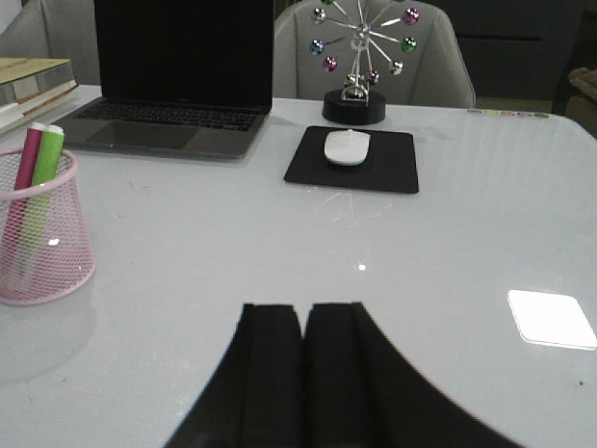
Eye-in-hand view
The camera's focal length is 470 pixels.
Operator: Compute the depth of the surface at (235, 425) in camera coordinates. Use centimeters. Number only.
Robot: 7.2
Operator: Is the gap between the camera and the surface at (272, 124) smaller than 100 cm? Answer yes or no.
Robot: Yes.
Operator: distance from camera to the surface at (146, 116)? Use centimeters. Number only.
Robot: 74.5
Operator: The surface at (254, 402) or the surface at (398, 67): which one is nearer the camera?
Robot: surface at (254, 402)
Operator: The surface at (307, 398) to the surface at (272, 124), how far? Use centimeters. Number only.
Robot: 70.1
Operator: Say how much deeper the surface at (126, 132) sits than the surface at (307, 398). Use centimeters. Number only.
Robot: 59.8
Operator: what is distance between the surface at (235, 425) and the surface at (254, 402)
Use centimeters. Number only.
Robot: 0.7
